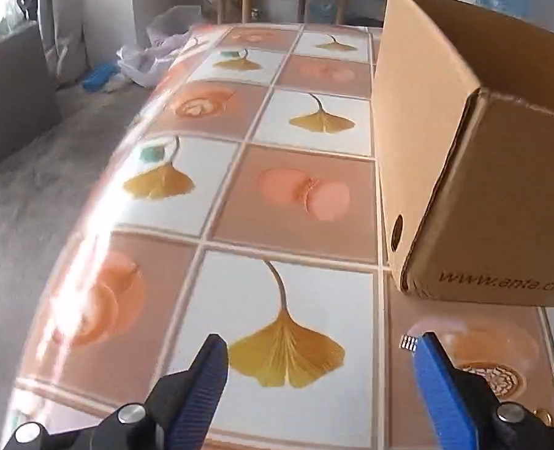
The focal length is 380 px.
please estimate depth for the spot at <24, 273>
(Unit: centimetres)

Somewhere near 75.5 centimetres.

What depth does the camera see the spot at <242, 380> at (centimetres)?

Close to 15.2 centimetres.

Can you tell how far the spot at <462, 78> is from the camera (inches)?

About 4.4 inches from the camera.

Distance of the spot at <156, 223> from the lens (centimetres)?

21.5 centimetres.

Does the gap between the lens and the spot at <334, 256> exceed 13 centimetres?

Yes

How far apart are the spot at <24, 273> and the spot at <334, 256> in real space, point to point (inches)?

They're about 33.6 inches apart.

